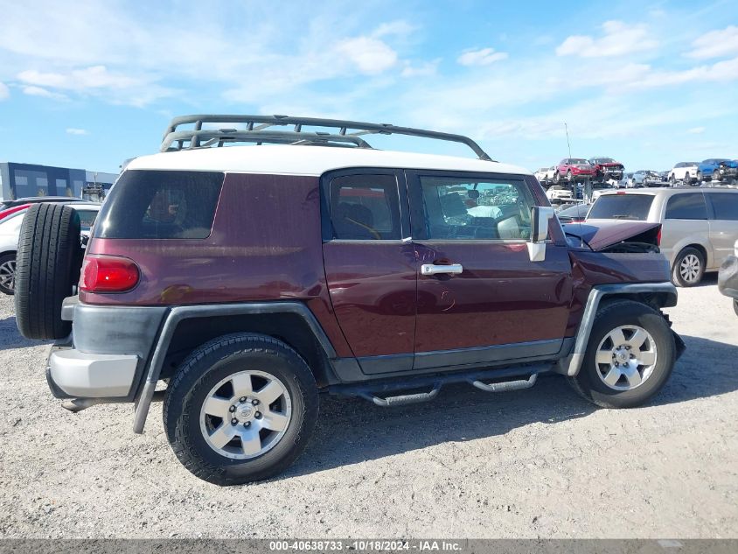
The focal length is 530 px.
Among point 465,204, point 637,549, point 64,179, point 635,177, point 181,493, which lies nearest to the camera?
point 637,549

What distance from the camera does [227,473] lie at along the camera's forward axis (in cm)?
297

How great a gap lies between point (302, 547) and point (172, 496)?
0.86m

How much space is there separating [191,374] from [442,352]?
1.58 metres

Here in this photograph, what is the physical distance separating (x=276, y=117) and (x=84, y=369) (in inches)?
76.8

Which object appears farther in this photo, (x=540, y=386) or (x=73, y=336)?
(x=540, y=386)

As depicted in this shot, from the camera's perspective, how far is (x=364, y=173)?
11.1 feet

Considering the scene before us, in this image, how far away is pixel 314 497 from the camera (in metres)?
2.91

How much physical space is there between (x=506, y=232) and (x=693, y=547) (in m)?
2.11

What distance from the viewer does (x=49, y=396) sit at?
432cm

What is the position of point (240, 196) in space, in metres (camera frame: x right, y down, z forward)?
(-0.73, -0.46, 3.04)

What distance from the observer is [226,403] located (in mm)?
2993

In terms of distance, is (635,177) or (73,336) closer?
(73,336)

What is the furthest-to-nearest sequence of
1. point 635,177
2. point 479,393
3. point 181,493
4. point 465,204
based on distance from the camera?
point 635,177
point 479,393
point 465,204
point 181,493

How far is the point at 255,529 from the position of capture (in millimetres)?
2624

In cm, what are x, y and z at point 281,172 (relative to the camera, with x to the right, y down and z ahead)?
(-52, -61, 314)

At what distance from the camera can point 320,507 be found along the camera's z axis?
2.82 m

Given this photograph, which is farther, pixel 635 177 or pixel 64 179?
pixel 64 179

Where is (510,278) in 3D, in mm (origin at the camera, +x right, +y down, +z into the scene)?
(960, 12, 3612)

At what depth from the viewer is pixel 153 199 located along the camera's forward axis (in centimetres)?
290

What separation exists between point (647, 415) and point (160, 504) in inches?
134

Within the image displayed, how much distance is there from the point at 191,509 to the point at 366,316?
1.41 m

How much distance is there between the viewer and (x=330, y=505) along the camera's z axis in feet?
9.29
